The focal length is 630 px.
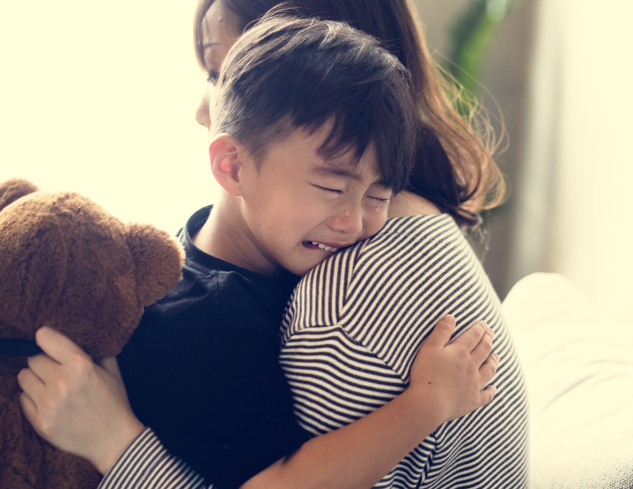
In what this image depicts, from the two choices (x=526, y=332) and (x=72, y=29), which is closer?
(x=526, y=332)

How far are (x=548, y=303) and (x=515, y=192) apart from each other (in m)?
1.36

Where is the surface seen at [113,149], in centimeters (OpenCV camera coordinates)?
(-72, -33, 224)

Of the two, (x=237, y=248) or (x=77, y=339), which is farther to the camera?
(x=237, y=248)

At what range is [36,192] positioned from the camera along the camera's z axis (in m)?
0.74

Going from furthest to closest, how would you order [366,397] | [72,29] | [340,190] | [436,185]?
[72,29]
[436,185]
[340,190]
[366,397]

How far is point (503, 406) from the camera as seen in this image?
74cm

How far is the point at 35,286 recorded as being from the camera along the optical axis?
0.64 m

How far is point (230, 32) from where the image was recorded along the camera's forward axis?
0.92m

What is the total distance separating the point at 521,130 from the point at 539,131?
20 cm

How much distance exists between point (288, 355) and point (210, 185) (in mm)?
1735

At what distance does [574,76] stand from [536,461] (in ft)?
4.80

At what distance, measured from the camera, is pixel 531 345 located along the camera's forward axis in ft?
3.65

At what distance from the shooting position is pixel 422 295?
26.4 inches

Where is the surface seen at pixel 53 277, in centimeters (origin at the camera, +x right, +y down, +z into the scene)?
(-27, 3, 64)

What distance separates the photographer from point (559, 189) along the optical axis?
204cm

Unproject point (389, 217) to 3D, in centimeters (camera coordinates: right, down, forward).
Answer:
(9, -3, 77)

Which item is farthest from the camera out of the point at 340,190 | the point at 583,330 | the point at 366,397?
the point at 583,330

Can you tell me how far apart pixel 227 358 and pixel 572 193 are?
1564 mm

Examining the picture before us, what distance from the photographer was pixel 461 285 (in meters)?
0.70

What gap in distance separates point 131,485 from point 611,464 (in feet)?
1.72

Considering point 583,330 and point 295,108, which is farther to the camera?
point 583,330

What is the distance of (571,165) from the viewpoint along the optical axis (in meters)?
1.94
